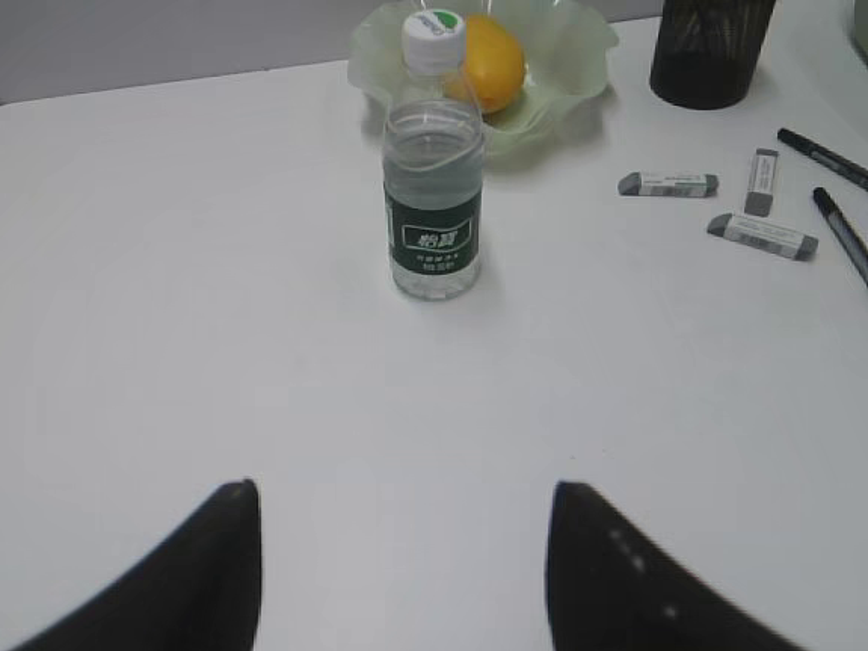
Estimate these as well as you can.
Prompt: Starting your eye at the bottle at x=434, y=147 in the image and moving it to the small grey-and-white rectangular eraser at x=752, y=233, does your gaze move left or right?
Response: right

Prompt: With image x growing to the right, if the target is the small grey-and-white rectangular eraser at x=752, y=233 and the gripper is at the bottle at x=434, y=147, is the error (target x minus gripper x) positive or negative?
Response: positive

